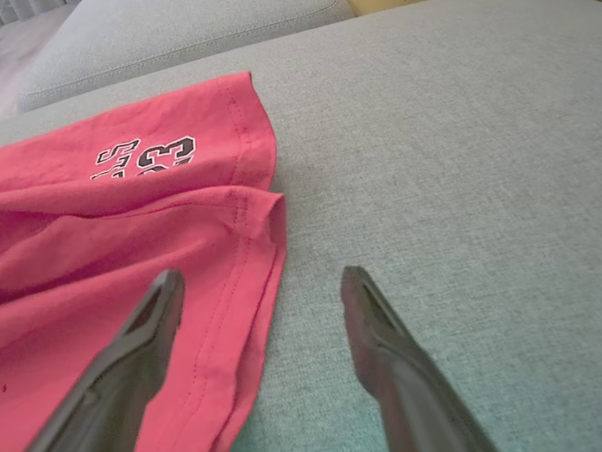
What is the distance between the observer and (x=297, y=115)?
0.254 meters

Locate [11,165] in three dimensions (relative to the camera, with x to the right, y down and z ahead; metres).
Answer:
(-0.162, -0.034, 0.204)

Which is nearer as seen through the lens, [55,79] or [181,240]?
[181,240]

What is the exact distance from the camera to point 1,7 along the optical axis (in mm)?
2930

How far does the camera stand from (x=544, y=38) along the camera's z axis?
29.9 centimetres

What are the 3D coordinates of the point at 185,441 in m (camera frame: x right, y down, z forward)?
(-0.036, 0.067, 0.114)

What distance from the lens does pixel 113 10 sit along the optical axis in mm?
680

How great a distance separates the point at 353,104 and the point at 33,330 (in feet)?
0.704

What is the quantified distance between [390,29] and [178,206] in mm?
281

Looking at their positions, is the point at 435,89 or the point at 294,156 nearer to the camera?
the point at 294,156

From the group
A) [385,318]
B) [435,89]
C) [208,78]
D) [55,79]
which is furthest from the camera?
[55,79]

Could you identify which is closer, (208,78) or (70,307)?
(70,307)

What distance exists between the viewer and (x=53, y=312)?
141 mm

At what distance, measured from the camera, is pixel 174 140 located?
20.1 cm

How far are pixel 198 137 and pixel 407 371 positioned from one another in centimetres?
15.9

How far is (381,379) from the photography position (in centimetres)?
8.2

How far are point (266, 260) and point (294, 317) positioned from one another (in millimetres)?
29

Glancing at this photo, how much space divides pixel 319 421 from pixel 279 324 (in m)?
0.038

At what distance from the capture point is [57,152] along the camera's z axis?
0.210 m

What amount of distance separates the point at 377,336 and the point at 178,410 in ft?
0.259

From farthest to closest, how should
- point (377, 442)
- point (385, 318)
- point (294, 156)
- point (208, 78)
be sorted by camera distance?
1. point (208, 78)
2. point (294, 156)
3. point (377, 442)
4. point (385, 318)

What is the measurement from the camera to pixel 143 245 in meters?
0.160

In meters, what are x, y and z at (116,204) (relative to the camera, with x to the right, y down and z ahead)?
(-0.077, -0.009, 0.157)
